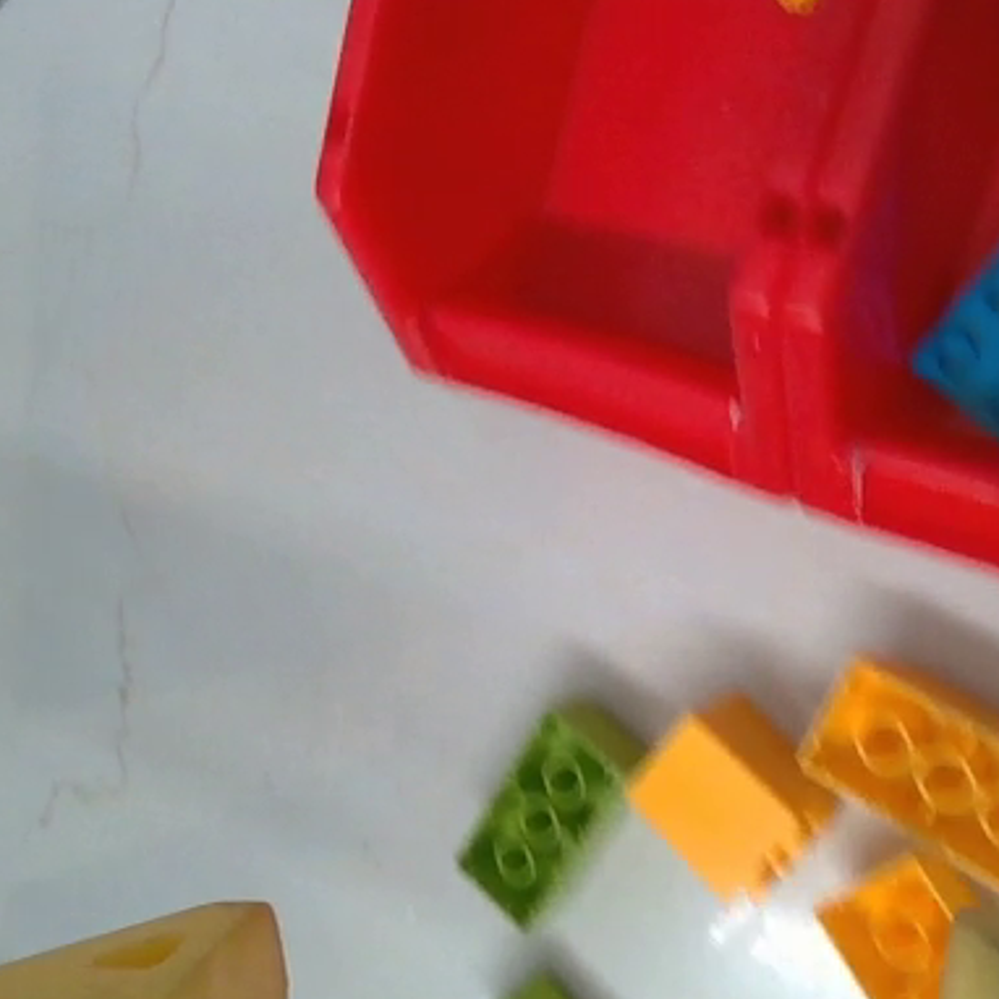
In normalised coordinates running from -1 at the left edge to +1 at the right edge, is the orange-yellow brick at (x=927, y=757)'s horizontal coordinate negative or positive?
[a] negative [b] positive
b
A puck slides from the orange brick at (x=723, y=791) horizontally toward the left border of the image. Will it go over the image's central vertical line?
[a] yes [b] no
a
Would shoving the orange-yellow brick at (x=927, y=757) rightward bring it closer to the middle of the picture?
[a] no [b] yes
a
